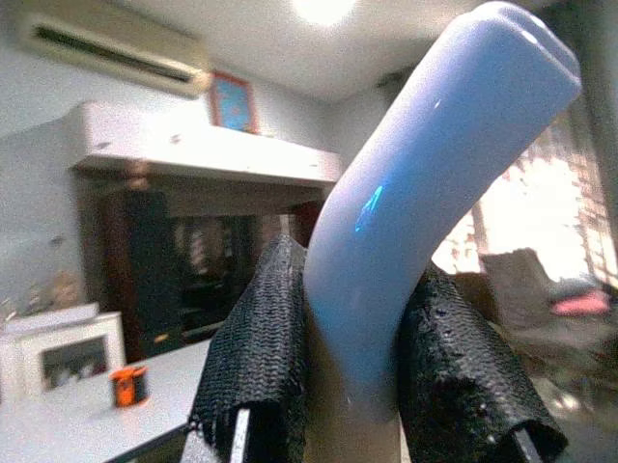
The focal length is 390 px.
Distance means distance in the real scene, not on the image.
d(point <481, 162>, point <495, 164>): 3 millimeters
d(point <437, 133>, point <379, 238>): 20 millimeters
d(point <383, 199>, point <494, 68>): 28 millimeters
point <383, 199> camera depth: 67 millimeters
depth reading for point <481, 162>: 67 millimeters
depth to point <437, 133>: 66 millimeters
